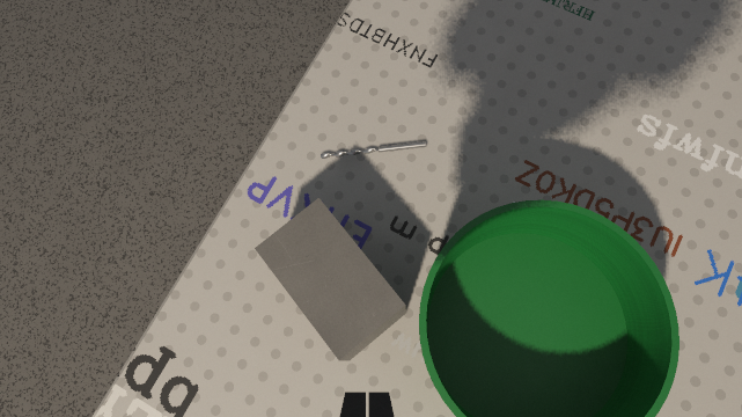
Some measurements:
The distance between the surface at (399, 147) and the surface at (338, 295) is 93 mm.
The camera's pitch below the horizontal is 76°.
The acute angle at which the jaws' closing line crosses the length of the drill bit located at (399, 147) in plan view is 6°.
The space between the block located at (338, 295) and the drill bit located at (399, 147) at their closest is 32 mm.
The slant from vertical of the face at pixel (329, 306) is 90°.
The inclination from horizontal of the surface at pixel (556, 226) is 87°.
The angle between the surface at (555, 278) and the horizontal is 0°.
